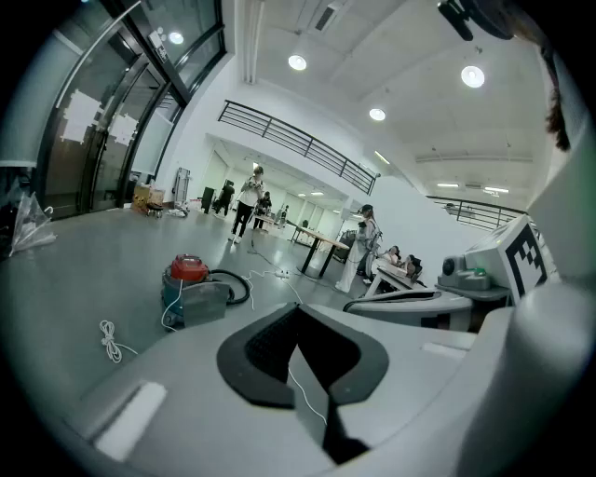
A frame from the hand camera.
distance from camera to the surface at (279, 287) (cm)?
roughly 173 centimetres

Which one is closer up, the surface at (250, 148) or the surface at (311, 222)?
the surface at (250, 148)

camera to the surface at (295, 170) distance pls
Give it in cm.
roughly 466 centimetres

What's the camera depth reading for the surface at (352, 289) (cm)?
roughly 261 centimetres

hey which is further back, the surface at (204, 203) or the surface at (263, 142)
the surface at (204, 203)

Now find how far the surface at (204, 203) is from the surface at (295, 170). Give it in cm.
roughly 358 centimetres

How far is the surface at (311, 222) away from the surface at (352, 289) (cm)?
roughly 519 centimetres

